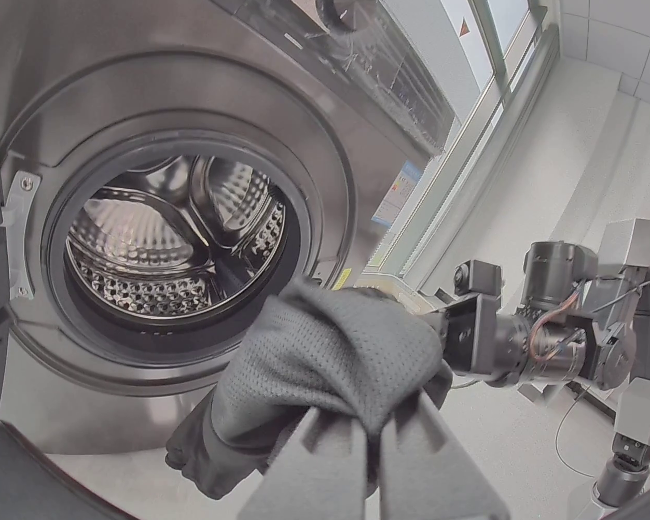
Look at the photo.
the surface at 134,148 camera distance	0.2 m
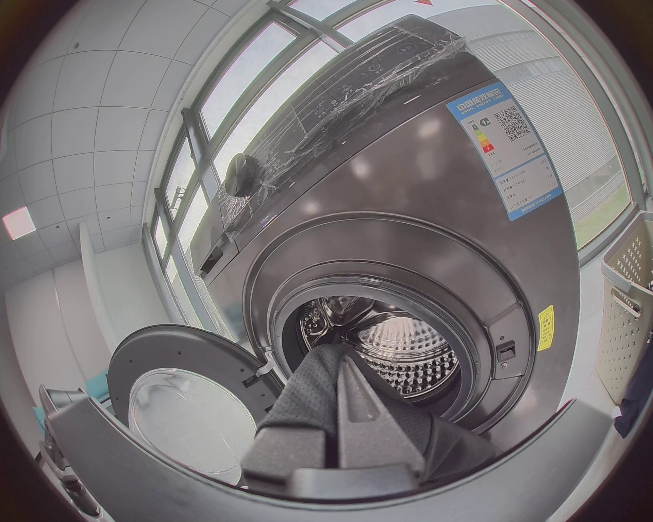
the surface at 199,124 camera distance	1.4 m
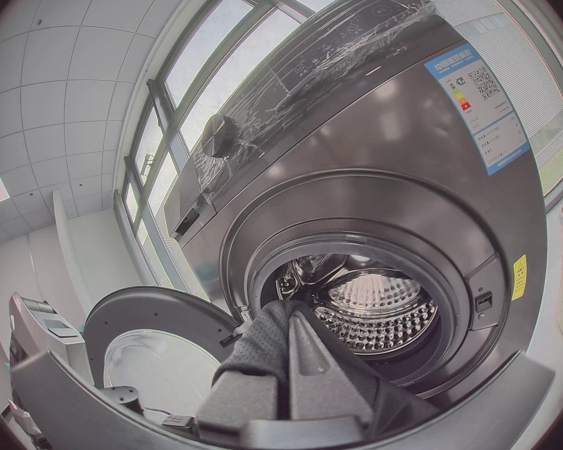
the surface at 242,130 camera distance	0.2 m
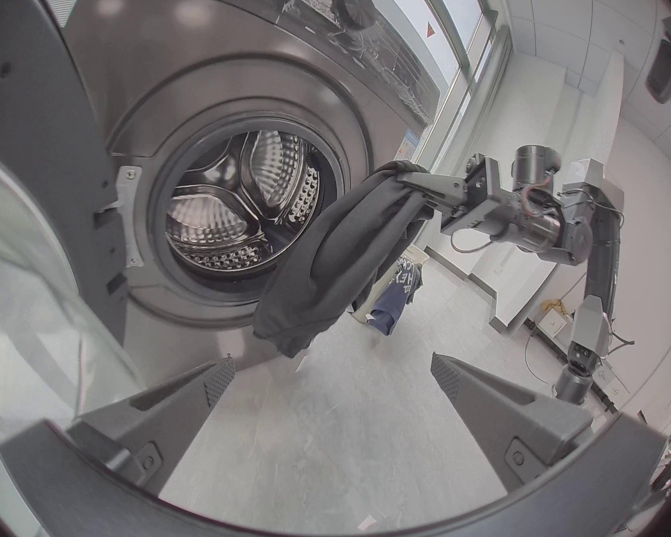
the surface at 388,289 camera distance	0.8 m
